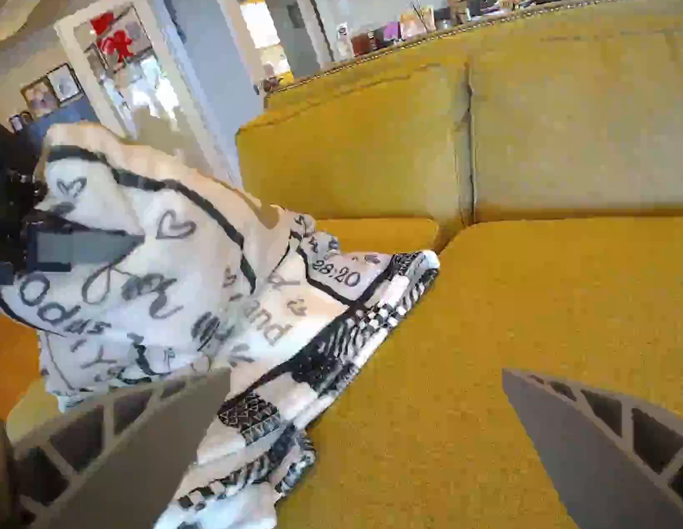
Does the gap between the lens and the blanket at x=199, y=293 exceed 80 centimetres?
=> no
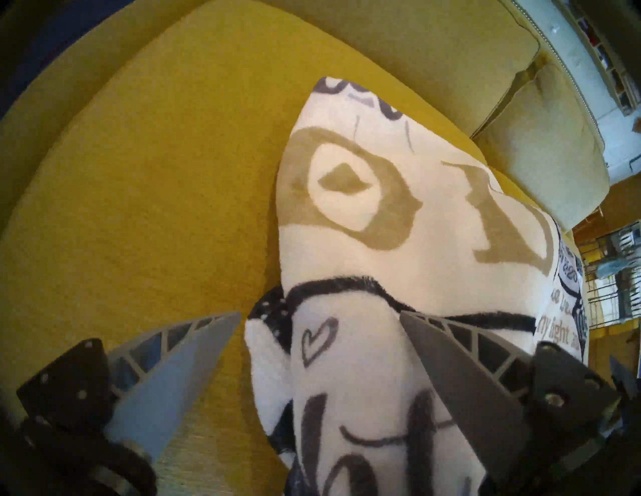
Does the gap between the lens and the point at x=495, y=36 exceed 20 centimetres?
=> yes
